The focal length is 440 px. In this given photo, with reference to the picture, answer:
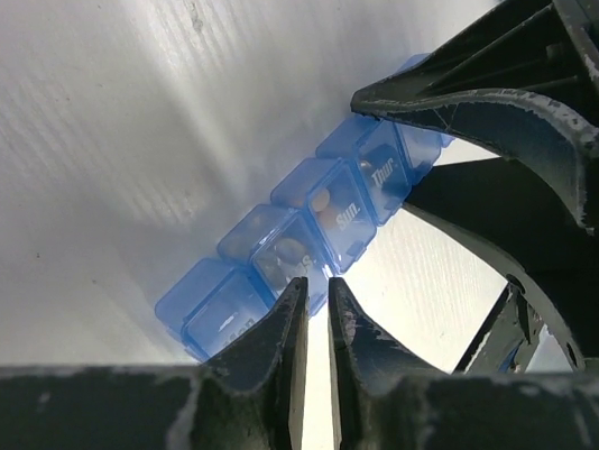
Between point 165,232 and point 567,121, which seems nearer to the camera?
point 567,121

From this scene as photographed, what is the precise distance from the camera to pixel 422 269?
25.4cm

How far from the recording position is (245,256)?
137 millimetres

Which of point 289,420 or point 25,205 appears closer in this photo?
point 289,420

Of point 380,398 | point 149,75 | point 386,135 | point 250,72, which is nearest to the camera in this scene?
point 380,398

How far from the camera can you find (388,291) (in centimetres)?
23.3

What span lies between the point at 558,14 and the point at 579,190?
0.213 feet

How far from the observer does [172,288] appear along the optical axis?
0.467ft

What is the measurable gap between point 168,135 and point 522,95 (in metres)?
0.10

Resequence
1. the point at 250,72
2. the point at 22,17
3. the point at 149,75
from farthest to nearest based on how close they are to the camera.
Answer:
the point at 250,72 → the point at 149,75 → the point at 22,17

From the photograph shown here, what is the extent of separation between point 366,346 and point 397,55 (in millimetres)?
159

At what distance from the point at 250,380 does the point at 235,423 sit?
22 mm

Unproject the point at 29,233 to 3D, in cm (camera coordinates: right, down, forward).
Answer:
(-6.8, 0.2, 11.4)

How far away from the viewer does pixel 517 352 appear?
1.306 ft

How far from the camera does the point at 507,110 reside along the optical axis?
10.6 centimetres

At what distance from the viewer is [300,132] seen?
0.17 metres

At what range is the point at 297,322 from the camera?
0.10m

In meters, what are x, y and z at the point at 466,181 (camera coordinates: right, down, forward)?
(0.069, -0.018, 0.179)

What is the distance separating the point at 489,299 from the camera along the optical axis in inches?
13.31

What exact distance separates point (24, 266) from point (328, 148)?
0.11 m

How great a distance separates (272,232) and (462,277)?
0.20 metres

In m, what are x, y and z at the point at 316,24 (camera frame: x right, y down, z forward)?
(0.007, -0.076, 0.166)

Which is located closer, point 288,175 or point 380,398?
point 380,398
